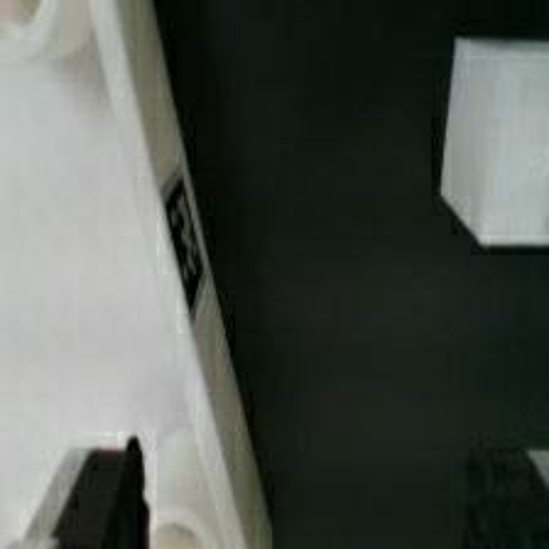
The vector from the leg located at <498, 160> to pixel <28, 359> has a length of 165 mm.
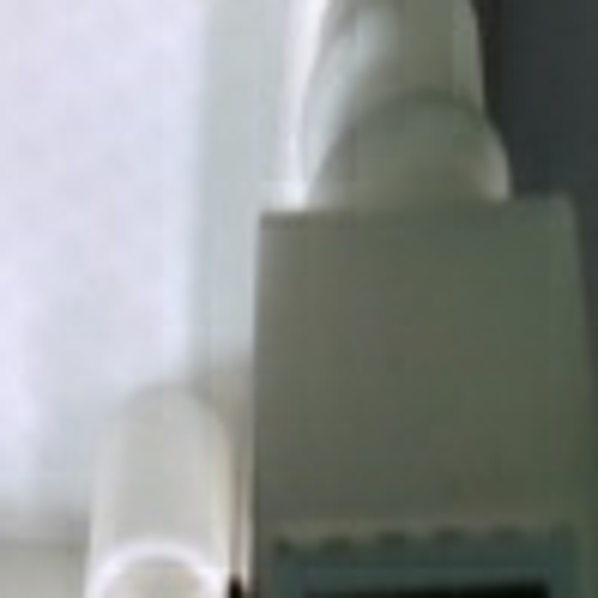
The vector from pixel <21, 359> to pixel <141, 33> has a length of 60 mm.
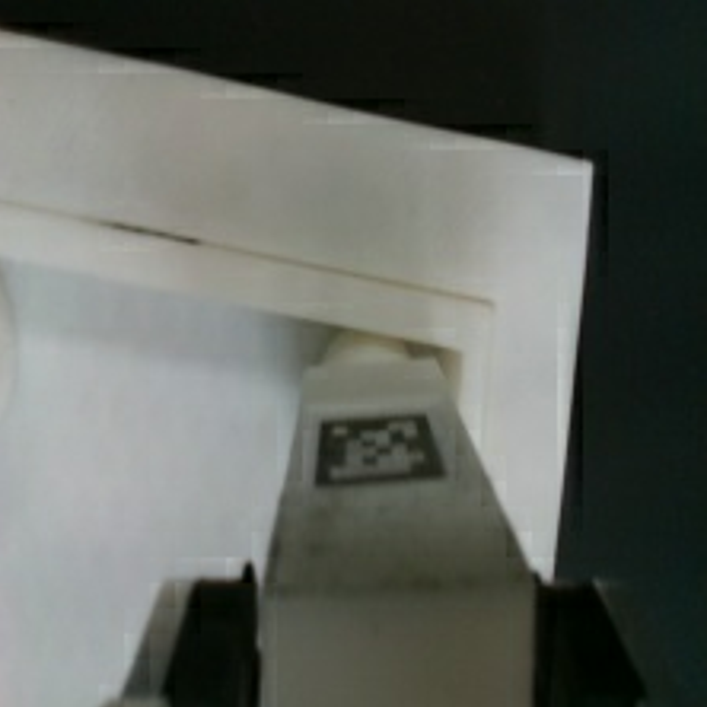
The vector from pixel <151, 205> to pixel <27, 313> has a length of 55 mm.
